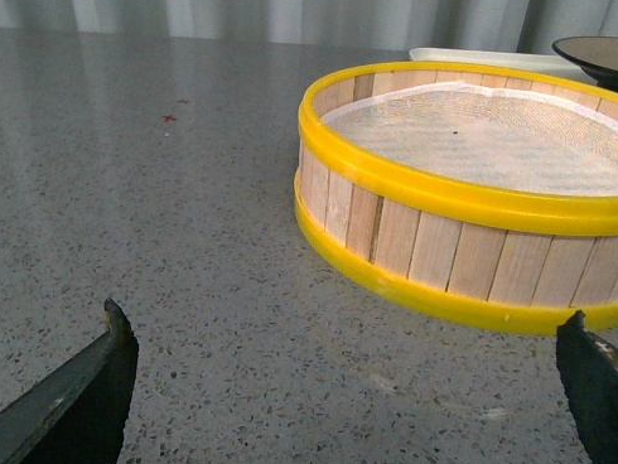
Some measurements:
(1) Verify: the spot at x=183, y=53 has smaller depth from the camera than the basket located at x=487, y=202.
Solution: Nope
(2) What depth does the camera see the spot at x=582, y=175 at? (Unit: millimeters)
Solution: 309 mm
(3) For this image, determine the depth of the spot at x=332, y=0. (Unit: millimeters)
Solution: 720 mm
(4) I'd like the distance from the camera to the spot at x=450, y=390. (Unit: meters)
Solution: 0.194 m
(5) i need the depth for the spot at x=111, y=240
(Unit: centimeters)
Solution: 26.9 cm
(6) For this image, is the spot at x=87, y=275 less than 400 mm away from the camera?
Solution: Yep
